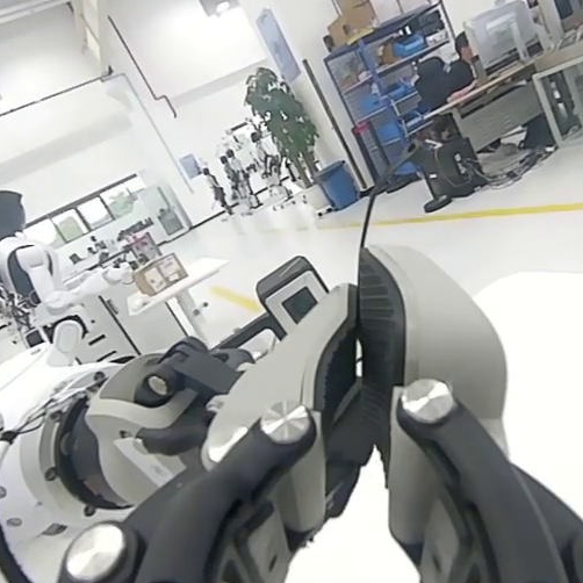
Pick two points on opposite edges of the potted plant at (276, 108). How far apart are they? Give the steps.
Actual size: about 122.4 cm
Edges: (254, 74), (316, 167)
Size in the image = sqrt((316 - 254)^2 + (167 - 74)^2) = 112 px
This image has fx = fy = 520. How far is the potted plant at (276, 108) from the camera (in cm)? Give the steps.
Depth = focal length * actual size / size in the image = 520 * 122.4 / 112 = 568.3 cm
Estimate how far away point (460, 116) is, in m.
4.112
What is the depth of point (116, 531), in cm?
7.1
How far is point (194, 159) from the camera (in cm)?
636.0
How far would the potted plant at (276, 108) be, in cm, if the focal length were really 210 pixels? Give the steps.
Depth = focal length * actual size / size in the image = 210 * 122.4 / 112 = 229.5 cm
